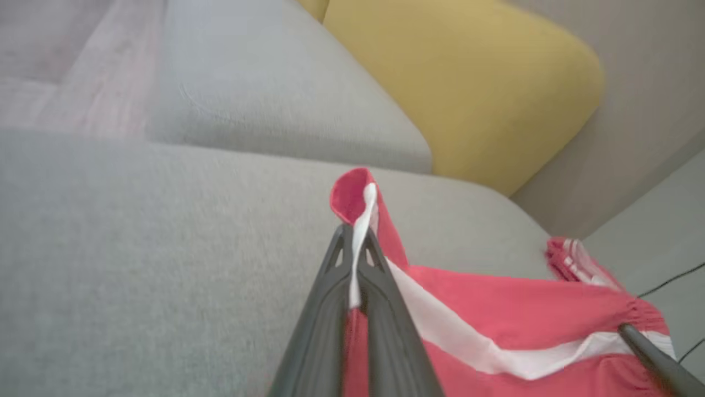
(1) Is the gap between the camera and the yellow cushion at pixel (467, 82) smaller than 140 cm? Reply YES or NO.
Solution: YES
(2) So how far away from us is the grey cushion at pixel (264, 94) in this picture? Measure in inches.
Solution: roughly 17.4 in
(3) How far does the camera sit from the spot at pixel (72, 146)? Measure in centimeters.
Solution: roughly 20.0 cm
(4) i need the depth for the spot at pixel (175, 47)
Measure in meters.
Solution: roughly 0.484 m
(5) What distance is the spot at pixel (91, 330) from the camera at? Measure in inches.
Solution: roughly 4.9 in
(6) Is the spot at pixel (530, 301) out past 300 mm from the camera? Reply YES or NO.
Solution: NO
